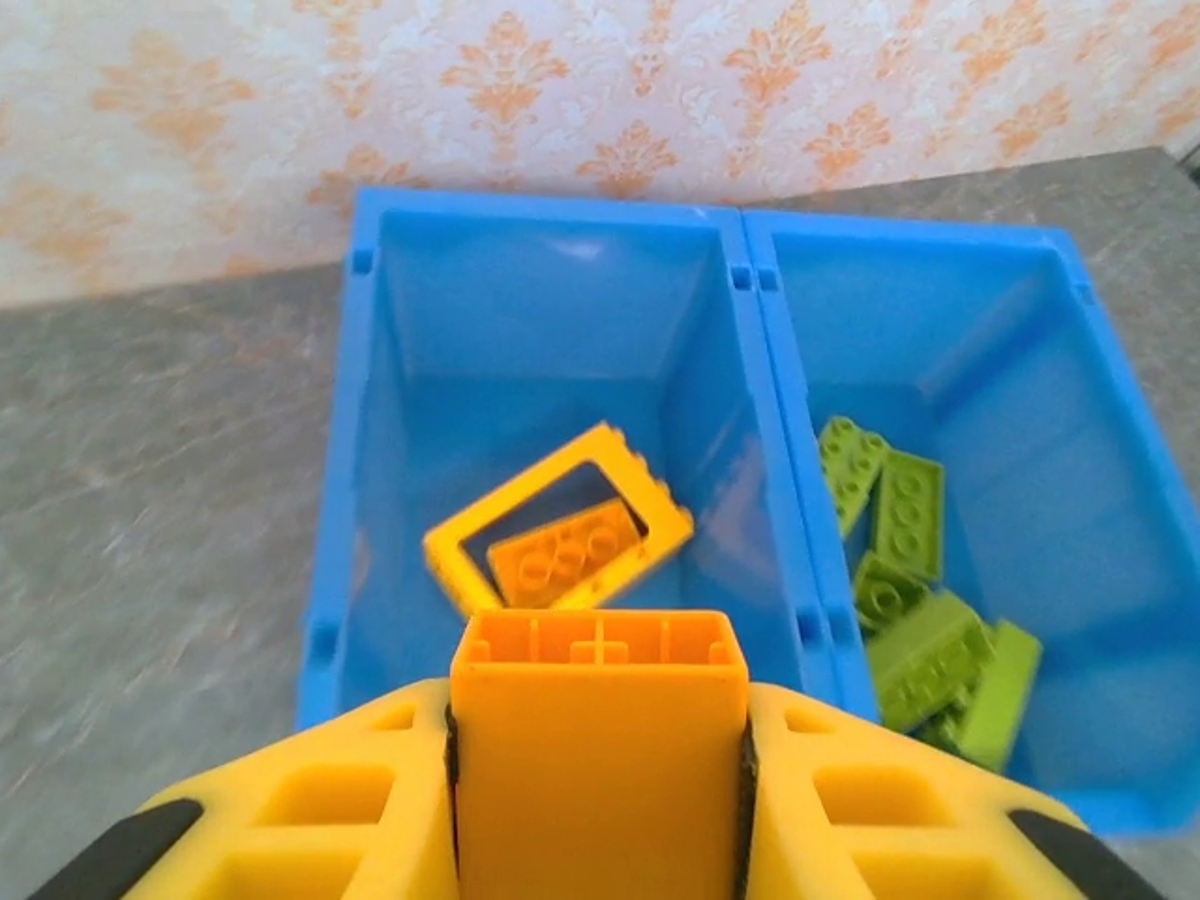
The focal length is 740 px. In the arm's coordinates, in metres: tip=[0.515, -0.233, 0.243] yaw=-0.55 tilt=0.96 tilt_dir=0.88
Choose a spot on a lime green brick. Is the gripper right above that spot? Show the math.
Lime green brick: at (930, 655)
Spot straight below the gripper: (600, 724)
Offset right in the picture ≈ 0.170 m
Offset up in the picture ≈ 0.054 m
Picture right, in the arm's axes = (cos(yaw), sin(yaw)) = (cos(-0.55), sin(-0.55)) = (0.853, -0.523)
Picture up, in the arm's axes = (-sin(yaw), cos(yaw)) = (0.523, 0.853)
Move = offset right × picture right + offset up × picture up = 0.170 × (0.853, -0.523) + 0.054 × (0.523, 0.853) = (0.173, -0.043) m
Target = tip + move = (0.515, -0.233) + (0.173, -0.043) = (0.688, -0.276) m
Distance to move = √(0.173² + (-0.043)²) = 0.178 m
Lined up (within 0.02 m)? 0.178 ≥ 0.02, so no
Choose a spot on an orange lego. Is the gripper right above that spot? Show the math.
Orange lego: at (539, 563)
Spot straight below the gripper: (600, 724)
Offset right in the picture ≈ 0.010 m (measured parallel to the ground, though from here the point appears left of the landing spot)
Offset up in the picture ≈ 0.091 m
Picture right, in the arm's axes = (cos(yaw), sin(yaw)) = (cos(-0.55), sin(-0.55)) = (0.853, -0.523)
Picture up, in the arm's axes = (-sin(yaw), cos(yaw)) = (0.523, 0.853)
Move = offset right × picture right + offset up × picture up = 0.010 × (0.853, -0.523) + 0.091 × (0.523, 0.853) = (0.056, 0.072) m
Target = tip + move = (0.515, -0.233) + (0.056, 0.072) = (0.571, -0.161) m
Distance to move = √(0.056² + 0.072²) = 0.091 m
Lined up (within 0.02 m)? 0.091 ≥ 0.02, so no
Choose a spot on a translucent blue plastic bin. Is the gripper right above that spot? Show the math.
Translucent blue plastic bin: at (960, 338)
Spot straight below the gripper: (600, 724)
Offset right in the picture ≈ 0.216 m
Offset up in the picture ≈ 0.210 m
Picture right, in the arm's axes = (cos(yaw), sin(yaw)) = (cos(-0.55), sin(-0.55)) = (0.853, -0.523)
Picture up, in the arm's axes = (-sin(yaw), cos(yaw)) = (0.523, 0.853)
Move = offset right × picture right + offset up × picture up = 0.216 × (0.853, -0.523) + 0.210 × (0.523, 0.853) = (0.294, 0.066) m
Target = tip + move = (0.515, -0.233) + (0.294, 0.066) = (0.809, -0.167) m
Distance to move = √(0.294² + 0.066²) = 0.301 m
Lined up (within 0.02 m)? 0.301 ≥ 0.02, so no
